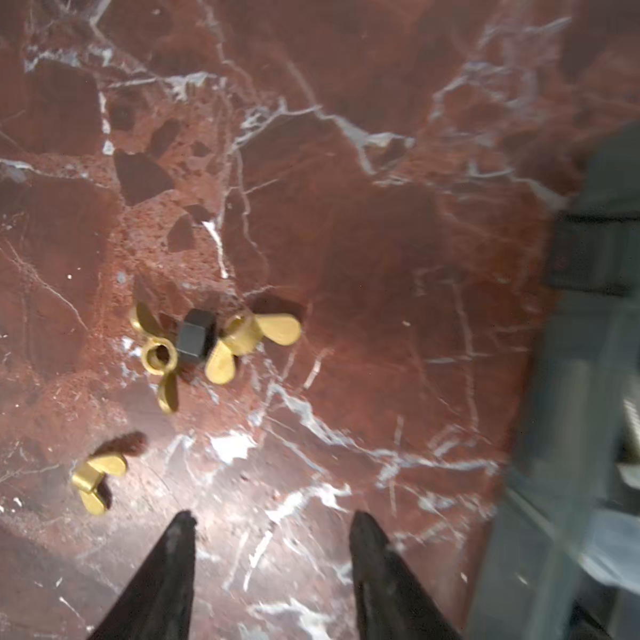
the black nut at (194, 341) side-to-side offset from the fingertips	left by 1.4 inches
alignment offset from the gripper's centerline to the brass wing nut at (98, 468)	left by 3.3 inches, down by 1.9 inches
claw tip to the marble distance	7.5 inches
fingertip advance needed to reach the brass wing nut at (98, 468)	2.5 inches
